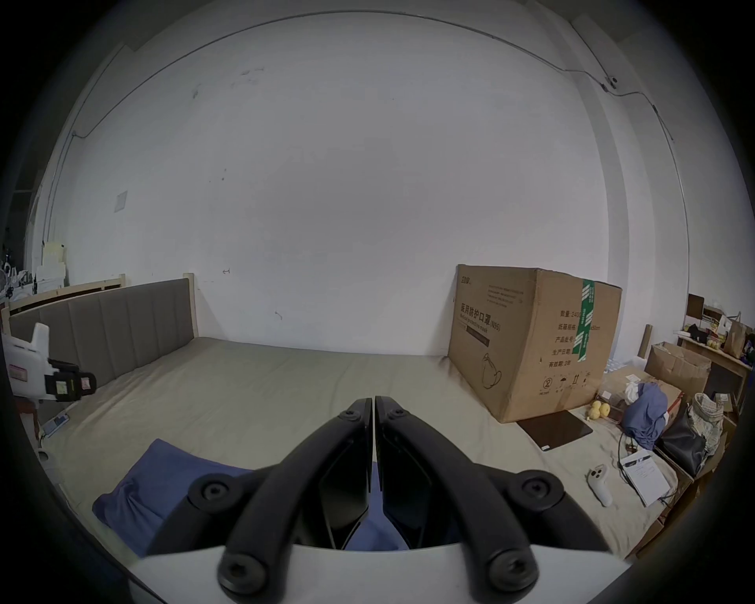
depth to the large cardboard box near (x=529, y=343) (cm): 54.2
